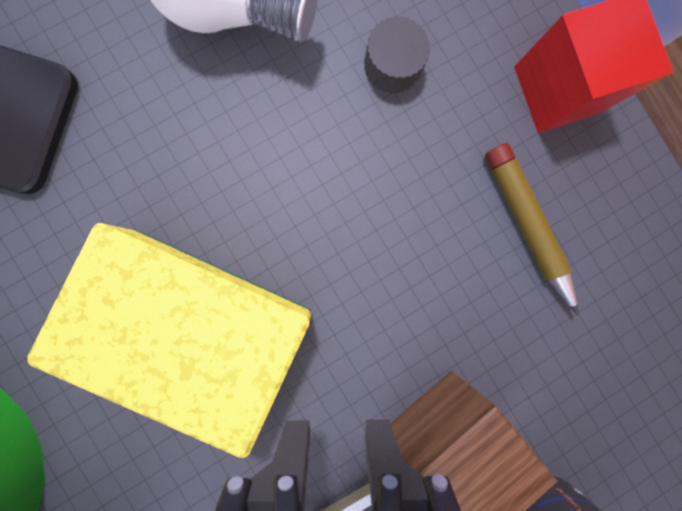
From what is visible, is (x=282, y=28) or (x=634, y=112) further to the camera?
(x=634, y=112)

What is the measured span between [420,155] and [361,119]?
3.7cm

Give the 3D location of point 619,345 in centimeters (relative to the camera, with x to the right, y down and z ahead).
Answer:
(15.3, 4.9, 19.1)

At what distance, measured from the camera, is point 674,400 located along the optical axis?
0.19 meters

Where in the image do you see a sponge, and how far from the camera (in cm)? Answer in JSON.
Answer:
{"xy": [171, 338], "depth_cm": 14.7}

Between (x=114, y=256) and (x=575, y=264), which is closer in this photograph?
(x=114, y=256)

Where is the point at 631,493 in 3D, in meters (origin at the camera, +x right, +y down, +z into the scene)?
(0.157, 0.129, 0.188)

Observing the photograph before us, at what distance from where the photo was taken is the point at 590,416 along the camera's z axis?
0.620ft

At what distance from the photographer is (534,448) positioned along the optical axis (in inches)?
7.35

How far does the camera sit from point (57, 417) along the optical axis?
0.576ft

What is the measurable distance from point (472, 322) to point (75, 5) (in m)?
0.27

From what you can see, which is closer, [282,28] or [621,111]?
[282,28]

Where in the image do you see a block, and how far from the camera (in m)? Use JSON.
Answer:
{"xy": [470, 448], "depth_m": 0.135}

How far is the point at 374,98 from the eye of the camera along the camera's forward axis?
7.47 inches

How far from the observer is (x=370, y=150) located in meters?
0.19

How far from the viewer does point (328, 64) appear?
0.19 metres

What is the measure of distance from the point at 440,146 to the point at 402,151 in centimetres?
2.1

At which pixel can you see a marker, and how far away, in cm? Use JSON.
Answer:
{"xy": [532, 221], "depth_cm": 17.9}

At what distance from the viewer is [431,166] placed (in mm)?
190

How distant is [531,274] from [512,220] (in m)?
0.03

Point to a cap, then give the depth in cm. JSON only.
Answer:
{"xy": [395, 54], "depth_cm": 17.5}
